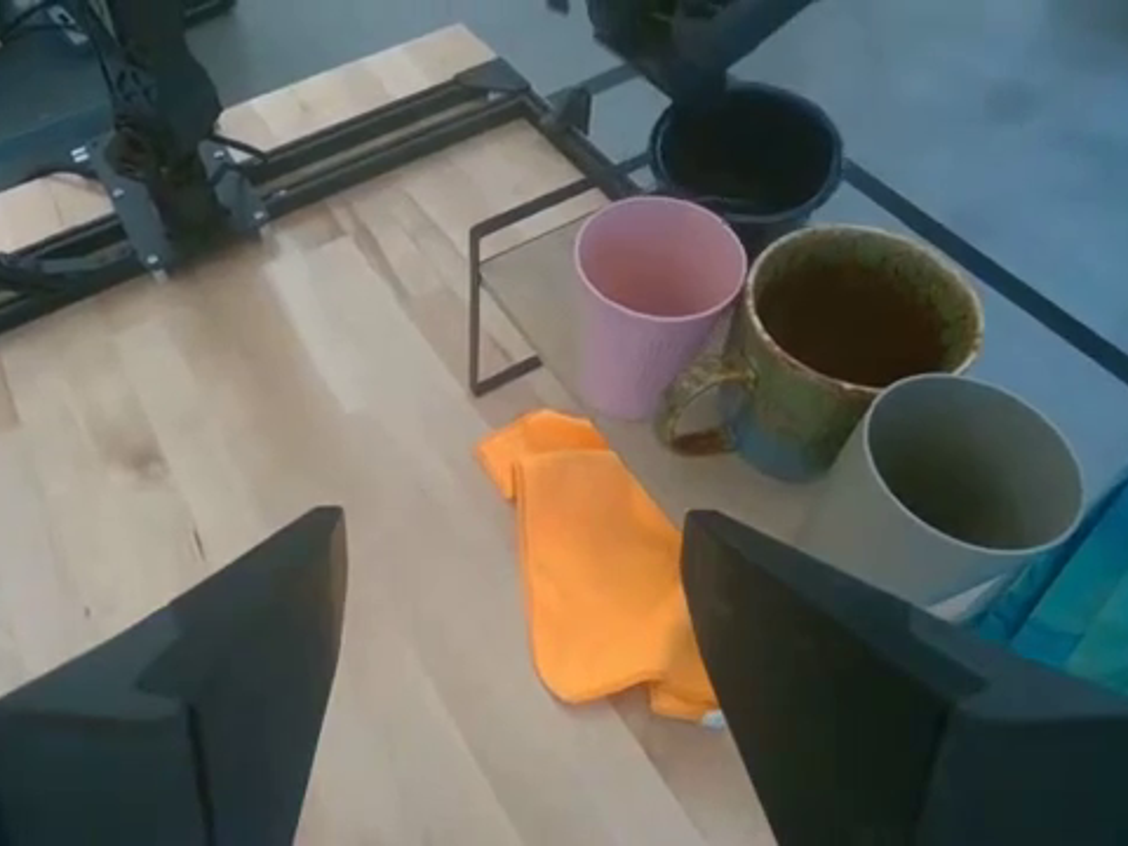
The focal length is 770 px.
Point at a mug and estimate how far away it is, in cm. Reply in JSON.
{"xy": [858, 316], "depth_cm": 39.3}
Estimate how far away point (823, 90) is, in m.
2.147
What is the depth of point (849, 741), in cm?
7.1
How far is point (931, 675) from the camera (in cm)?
6.2
